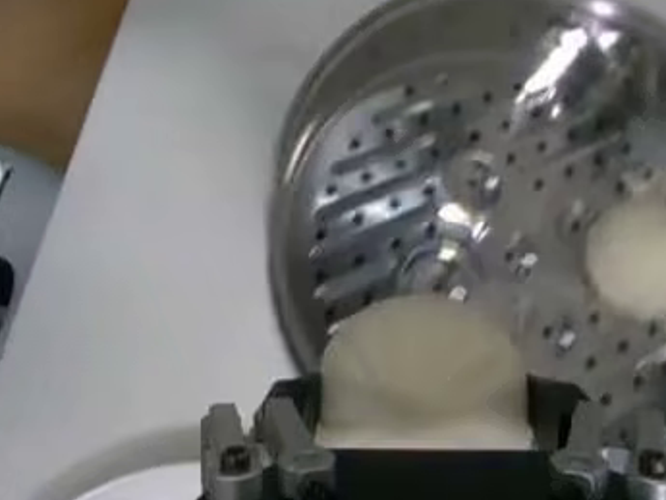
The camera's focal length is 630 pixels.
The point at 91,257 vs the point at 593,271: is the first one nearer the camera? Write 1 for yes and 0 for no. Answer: 0
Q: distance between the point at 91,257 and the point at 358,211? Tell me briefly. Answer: Close to 24.7 cm.
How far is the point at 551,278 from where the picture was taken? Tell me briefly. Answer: Its depth is about 38.4 cm.
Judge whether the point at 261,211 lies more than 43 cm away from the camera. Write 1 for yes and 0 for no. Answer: 1
